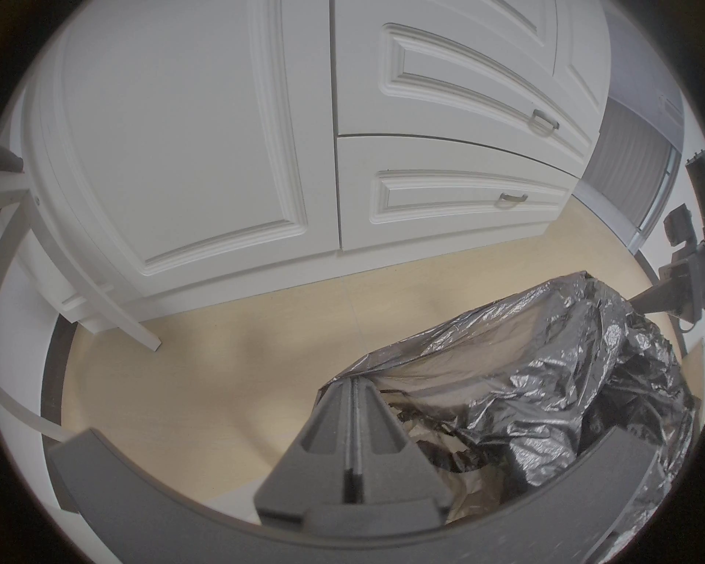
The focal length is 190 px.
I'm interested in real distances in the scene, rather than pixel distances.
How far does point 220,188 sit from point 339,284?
0.864 ft

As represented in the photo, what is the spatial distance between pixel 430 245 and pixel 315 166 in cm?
29.0

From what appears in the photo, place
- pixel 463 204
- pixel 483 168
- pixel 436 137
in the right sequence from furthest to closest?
1. pixel 463 204
2. pixel 483 168
3. pixel 436 137

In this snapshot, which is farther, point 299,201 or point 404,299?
point 404,299

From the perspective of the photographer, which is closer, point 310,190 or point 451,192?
point 310,190

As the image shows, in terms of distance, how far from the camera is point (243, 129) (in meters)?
0.148

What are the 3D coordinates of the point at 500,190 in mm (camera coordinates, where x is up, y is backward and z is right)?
(191, -305, 307)

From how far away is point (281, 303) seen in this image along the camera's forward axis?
1.158 ft

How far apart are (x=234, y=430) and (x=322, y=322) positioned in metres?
0.228

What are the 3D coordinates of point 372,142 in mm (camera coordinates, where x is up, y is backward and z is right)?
(171, -199, 26)

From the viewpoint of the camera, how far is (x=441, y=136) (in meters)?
0.206

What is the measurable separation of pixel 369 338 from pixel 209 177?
0.322 meters

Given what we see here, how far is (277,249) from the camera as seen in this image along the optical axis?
28.2cm

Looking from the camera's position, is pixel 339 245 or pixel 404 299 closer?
pixel 339 245

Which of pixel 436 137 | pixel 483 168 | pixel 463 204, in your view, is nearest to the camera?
pixel 436 137

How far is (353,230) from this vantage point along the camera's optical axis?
0.978 feet

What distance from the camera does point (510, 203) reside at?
1.127 ft

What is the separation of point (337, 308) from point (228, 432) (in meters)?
0.276

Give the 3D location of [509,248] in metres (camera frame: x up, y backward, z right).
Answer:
(0.105, -0.471, 0.479)

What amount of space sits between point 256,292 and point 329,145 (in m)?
0.289

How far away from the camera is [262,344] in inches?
11.82

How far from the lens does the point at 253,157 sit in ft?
0.576

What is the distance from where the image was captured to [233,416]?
224mm
